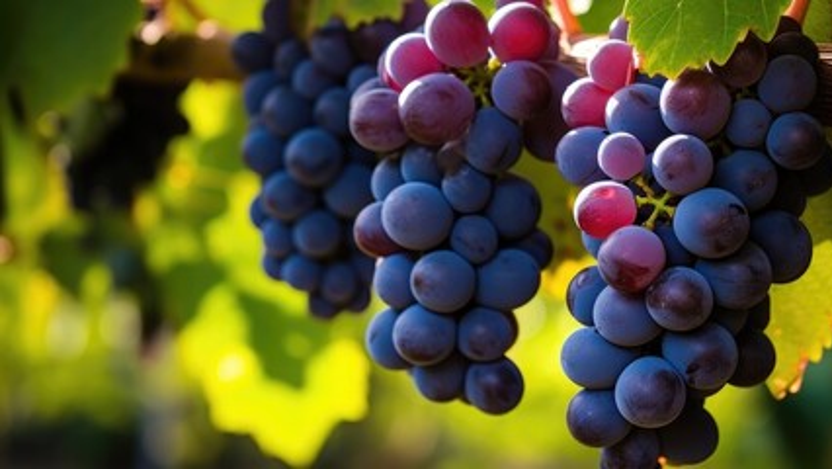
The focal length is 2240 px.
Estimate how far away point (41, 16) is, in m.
0.794
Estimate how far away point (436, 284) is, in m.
0.570
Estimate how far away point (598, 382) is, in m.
0.529
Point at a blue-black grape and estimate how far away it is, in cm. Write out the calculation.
Location: (649, 391)
Endpoints: (643, 356), (657, 426)
Apparent size = √((657 - 643)² + (426 - 356)²) = 71 px
Real size ≈ 1.7 cm
Depth = focal length · real size / apparent size = 2240 · 1.7 / 71 = 53.6 cm
